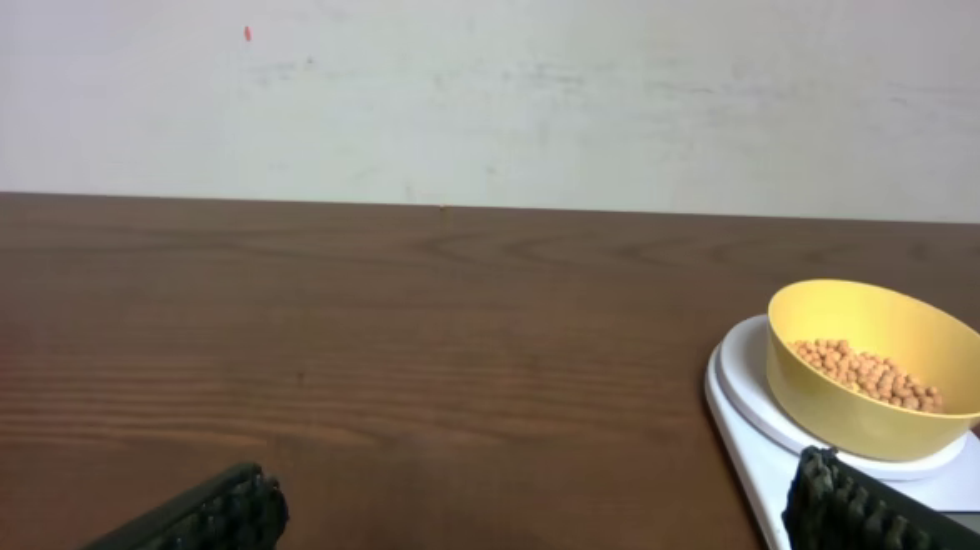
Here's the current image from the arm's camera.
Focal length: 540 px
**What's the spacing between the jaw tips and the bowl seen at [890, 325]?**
The gap is 13 inches.

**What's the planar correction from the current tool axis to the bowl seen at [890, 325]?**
To center the bowl seen at [890, 325] on the tool axis, the gripper moves 9 inches to the right and 4 inches down.

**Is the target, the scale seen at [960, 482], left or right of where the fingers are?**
I'd say right.

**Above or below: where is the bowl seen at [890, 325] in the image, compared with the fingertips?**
The bowl seen at [890, 325] appears above the fingertips in the image.

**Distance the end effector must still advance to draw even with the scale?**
6 inches along the approach axis.

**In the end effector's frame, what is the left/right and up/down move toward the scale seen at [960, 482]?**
It's 9 inches to the right and 6 inches down in the gripper's frame.

